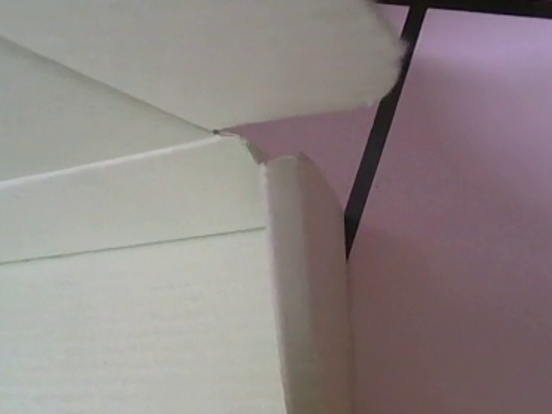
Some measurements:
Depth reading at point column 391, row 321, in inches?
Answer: 4.5in
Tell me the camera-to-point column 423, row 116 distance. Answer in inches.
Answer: 4.7in
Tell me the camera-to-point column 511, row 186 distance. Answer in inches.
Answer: 4.3in
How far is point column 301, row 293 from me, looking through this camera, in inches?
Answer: 3.1in
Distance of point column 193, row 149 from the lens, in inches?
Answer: 3.7in
